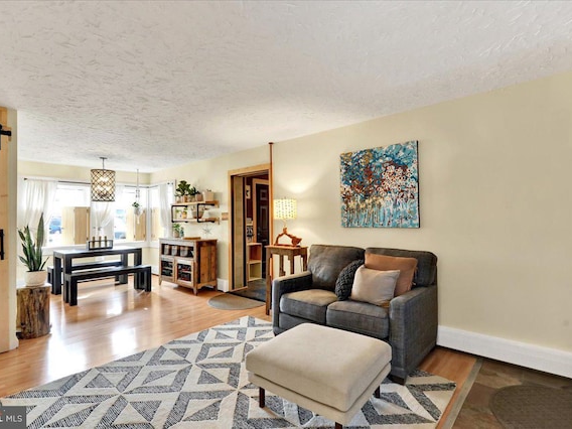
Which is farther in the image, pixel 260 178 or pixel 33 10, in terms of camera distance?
pixel 260 178

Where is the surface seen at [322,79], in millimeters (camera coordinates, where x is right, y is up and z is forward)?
(295, 1093, 2520)

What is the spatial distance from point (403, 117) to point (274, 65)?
1.68 m

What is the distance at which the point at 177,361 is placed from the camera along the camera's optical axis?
2712 millimetres

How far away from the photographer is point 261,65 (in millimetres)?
2282

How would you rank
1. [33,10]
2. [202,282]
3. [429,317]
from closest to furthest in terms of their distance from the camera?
[33,10]
[429,317]
[202,282]

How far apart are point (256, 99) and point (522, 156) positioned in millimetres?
2367

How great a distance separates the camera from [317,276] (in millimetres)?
3501

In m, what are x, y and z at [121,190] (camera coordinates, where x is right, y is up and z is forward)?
(-3.67, 0.53, 6.85)

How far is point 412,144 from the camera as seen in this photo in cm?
322

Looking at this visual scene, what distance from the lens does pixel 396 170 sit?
10.9 ft

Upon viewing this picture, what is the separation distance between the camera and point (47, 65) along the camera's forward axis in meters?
2.21

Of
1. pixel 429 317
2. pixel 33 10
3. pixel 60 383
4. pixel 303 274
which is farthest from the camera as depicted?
pixel 303 274

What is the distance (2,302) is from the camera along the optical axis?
118 inches

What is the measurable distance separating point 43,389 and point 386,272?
283 cm

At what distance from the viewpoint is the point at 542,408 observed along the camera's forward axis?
2.06m

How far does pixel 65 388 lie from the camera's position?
226 centimetres

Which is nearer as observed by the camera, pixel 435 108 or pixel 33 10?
pixel 33 10

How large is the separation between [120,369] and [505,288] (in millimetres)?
3359

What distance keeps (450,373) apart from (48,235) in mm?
6781

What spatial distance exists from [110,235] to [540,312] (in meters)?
7.14

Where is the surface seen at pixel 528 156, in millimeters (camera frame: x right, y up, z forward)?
(2029, 485, 2658)
